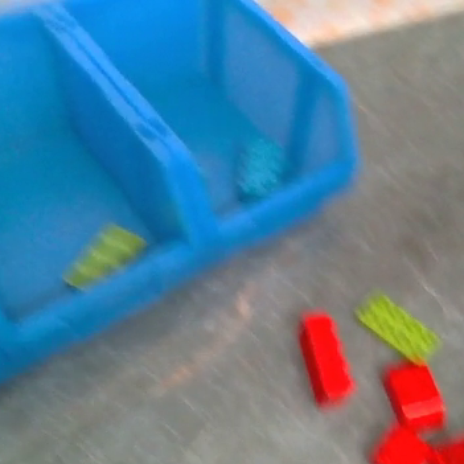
(1) If this photo were rotated 180 degrees, would the lime-green studded plastic brick located at (393, 325) end up left of centre?
(A) yes
(B) no
Solution: A
(2) A vertical line starts at the photo's centre and slides sideways. To reach a side edge without ever crossing the lime-green studded plastic brick located at (393, 325), which way should it slide, left or right?
(A) left
(B) right
Solution: A
